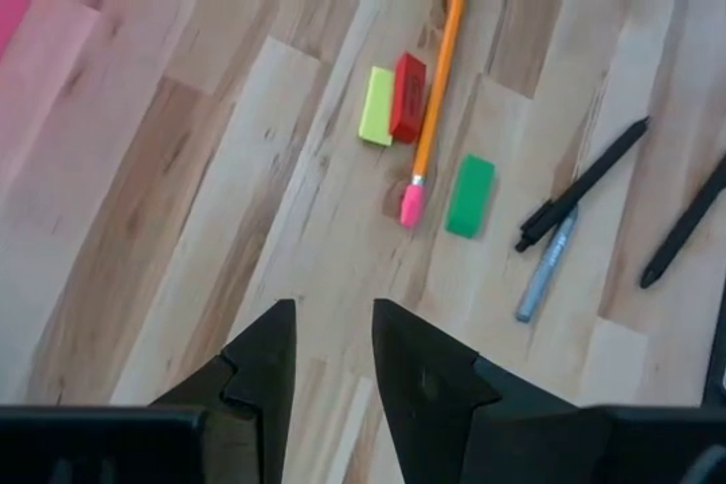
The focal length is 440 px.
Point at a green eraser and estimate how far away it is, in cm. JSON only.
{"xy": [469, 198], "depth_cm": 27.0}
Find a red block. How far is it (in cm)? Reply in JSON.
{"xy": [409, 96], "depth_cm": 26.0}
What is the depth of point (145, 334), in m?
0.232
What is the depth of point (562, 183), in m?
0.291
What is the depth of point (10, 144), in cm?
22.7
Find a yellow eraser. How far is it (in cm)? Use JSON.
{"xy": [377, 106], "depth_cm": 26.6}
